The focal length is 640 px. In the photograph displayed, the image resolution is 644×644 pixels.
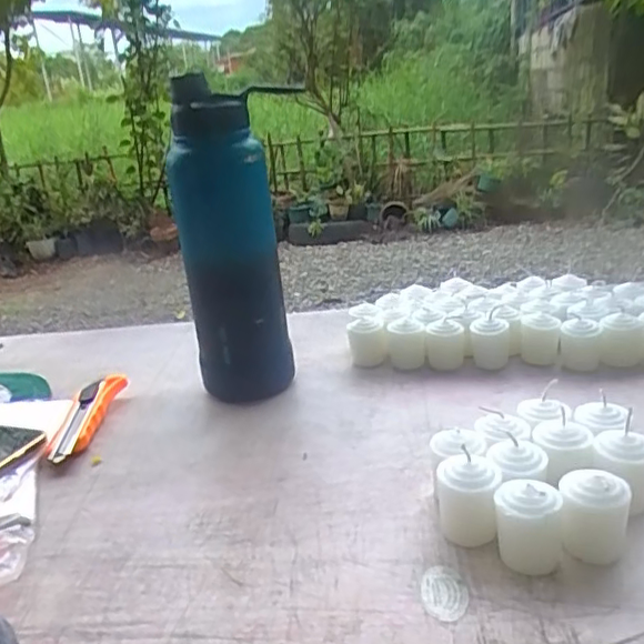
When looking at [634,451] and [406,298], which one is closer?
[634,451]

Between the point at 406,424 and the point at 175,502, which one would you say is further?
the point at 406,424

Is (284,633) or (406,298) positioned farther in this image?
(406,298)

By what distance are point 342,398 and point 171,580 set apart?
0.258 m

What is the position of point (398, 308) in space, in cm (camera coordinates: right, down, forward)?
(8.3, -1.5, 70.0)

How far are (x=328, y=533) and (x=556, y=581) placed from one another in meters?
0.141

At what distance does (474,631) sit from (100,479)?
313mm

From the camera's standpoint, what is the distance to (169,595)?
384 millimetres

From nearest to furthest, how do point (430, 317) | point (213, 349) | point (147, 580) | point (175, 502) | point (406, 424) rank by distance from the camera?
point (147, 580) < point (175, 502) < point (406, 424) < point (213, 349) < point (430, 317)

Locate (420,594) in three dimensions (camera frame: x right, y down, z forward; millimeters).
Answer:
(56, 156, 367)

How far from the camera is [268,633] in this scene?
1.160ft

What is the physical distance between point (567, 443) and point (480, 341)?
22.8 cm

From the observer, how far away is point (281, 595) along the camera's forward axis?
14.86 inches

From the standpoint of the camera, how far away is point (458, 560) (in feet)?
1.280

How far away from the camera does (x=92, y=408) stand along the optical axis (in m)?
0.608

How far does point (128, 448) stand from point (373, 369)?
0.829 ft

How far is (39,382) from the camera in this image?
704 millimetres

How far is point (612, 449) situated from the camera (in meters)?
0.406

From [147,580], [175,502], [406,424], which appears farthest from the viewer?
[406,424]

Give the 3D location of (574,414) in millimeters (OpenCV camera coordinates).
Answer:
(178, 65, 454)

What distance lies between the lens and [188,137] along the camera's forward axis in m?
0.545

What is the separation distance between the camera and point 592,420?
1.459ft

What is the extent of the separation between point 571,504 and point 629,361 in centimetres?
29.8
